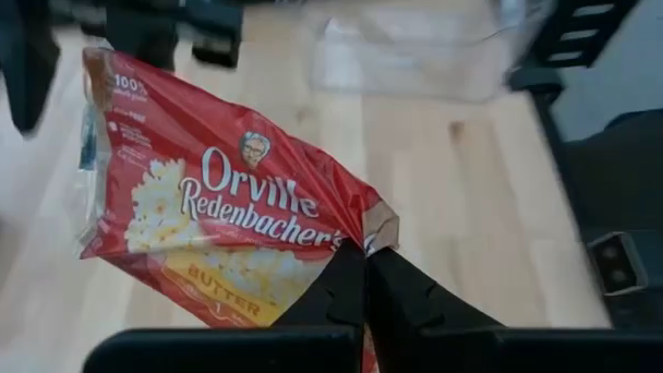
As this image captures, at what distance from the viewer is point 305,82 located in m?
0.440

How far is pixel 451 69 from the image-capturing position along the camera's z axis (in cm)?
42.3

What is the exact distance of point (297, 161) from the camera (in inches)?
4.53

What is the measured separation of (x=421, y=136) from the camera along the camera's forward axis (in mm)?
384

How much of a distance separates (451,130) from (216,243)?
1.057ft

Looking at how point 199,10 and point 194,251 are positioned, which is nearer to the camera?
point 194,251

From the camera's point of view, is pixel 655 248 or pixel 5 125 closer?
pixel 655 248

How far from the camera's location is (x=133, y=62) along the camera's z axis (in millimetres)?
129

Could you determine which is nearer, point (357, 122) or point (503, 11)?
point (357, 122)

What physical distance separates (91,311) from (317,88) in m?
0.336

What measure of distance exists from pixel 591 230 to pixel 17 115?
16.86 inches

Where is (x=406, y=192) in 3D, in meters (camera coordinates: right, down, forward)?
(0.075, 0.006, 0.354)

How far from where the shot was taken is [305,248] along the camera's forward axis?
0.113 m

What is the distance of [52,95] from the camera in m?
0.482

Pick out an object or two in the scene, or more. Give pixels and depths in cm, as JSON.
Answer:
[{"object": "popcorn bag", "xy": [360, 239], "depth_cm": 10.2}, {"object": "red butter-popcorn bag", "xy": [228, 219], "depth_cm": 12.2}]

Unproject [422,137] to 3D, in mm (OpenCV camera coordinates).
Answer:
(98, -52, 383)

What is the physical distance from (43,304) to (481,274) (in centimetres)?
41.8

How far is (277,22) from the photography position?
19.77 inches
